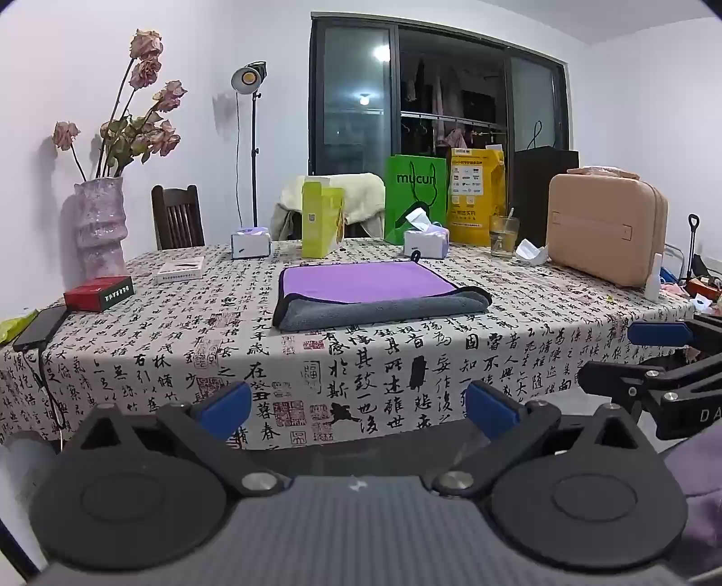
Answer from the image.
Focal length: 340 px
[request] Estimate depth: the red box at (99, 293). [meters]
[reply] Around 0.444 m.
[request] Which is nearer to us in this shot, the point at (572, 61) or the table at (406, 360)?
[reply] The table at (406, 360).
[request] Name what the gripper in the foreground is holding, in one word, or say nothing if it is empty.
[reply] Nothing
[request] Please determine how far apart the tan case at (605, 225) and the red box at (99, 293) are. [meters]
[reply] Around 0.999 m.
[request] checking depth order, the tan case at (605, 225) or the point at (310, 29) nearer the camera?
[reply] The tan case at (605, 225).
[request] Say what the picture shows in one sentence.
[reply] A black gripper with blue pads faces a cloth-covered table in a white-walled room, with a purple and grey cloth, a vase of flowers, bags, boxes and a tan case on it.
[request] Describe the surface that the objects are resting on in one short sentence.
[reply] The objects rest on a table covered with a white cloth printed with black calligraphy characters.
